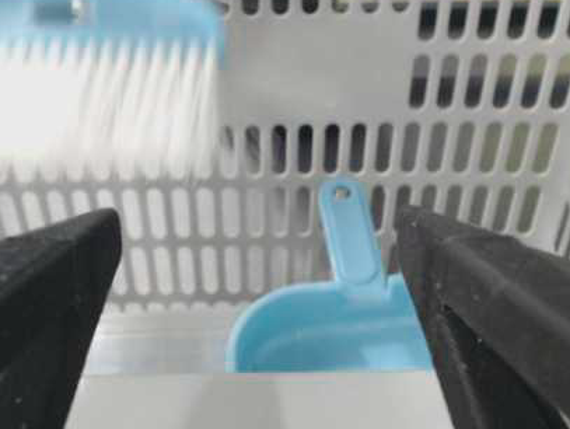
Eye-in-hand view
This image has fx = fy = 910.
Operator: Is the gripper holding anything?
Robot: No, its two black fingers are apart and don't appear to be holding anything.
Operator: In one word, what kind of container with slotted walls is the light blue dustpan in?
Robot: Basket
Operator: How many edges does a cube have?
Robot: 12 edges
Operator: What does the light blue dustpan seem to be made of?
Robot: It seems to be made of plastic.
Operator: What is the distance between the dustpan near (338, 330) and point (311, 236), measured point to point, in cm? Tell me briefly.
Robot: Close to 8.1 cm.
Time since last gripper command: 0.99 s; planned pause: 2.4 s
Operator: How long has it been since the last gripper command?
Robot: 0.99 s
